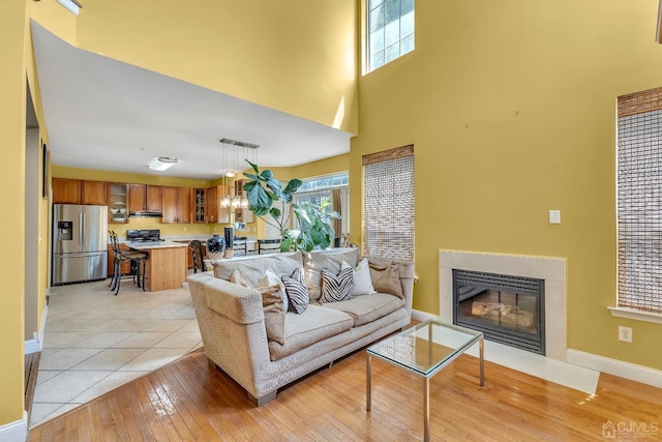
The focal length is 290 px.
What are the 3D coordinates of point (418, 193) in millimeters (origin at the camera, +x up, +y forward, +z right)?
(357, 3758, 1116)

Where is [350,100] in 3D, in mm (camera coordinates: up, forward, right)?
(1764, 4328, 281)

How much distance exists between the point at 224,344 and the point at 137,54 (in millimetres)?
2499

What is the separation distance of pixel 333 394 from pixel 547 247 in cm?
235

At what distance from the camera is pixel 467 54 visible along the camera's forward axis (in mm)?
3307

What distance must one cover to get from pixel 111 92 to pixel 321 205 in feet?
13.1

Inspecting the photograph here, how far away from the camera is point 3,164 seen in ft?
5.54

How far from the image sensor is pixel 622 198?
2.42 metres

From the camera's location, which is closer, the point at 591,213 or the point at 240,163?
the point at 591,213

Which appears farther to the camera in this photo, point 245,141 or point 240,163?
point 240,163

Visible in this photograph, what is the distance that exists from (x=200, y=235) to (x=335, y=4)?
6857 mm

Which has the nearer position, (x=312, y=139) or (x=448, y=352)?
(x=448, y=352)

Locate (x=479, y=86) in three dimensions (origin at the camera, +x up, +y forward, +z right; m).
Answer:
(1.47, 3.21, 1.62)

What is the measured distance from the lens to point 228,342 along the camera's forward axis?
2189 mm

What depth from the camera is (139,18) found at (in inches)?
98.5

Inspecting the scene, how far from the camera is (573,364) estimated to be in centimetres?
261

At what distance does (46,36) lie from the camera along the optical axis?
209 cm

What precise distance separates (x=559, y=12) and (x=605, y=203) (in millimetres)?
1800

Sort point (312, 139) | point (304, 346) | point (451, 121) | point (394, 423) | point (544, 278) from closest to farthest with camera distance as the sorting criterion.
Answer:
point (394, 423) → point (304, 346) → point (544, 278) → point (451, 121) → point (312, 139)

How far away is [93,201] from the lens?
6641 millimetres

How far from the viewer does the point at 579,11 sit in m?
2.62

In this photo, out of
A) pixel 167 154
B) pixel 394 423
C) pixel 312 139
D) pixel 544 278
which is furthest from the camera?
pixel 167 154

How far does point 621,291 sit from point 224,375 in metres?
3.37
